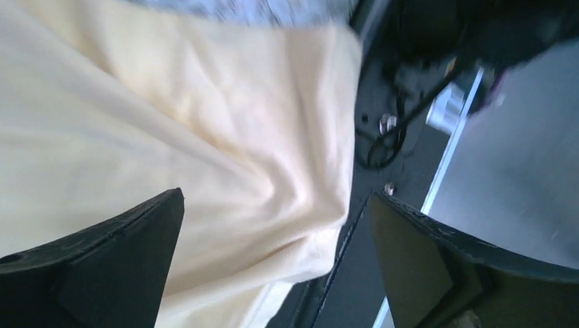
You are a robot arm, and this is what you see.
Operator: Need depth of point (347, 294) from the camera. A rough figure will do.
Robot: about 0.29 m
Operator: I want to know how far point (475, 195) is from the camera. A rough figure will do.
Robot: about 0.33 m
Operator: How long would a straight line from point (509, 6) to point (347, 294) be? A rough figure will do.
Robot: about 0.23 m
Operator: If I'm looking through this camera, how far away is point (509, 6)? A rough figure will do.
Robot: about 0.17 m
